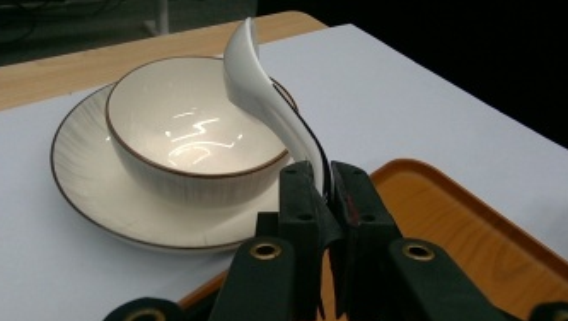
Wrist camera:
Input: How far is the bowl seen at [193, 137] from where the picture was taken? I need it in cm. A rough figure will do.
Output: The z-distance from the camera to the bowl seen at [193, 137] is 27 cm.
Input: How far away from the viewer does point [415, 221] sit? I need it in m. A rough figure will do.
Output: From the lens, point [415, 221] is about 0.29 m away.
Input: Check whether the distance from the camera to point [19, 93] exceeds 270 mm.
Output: yep
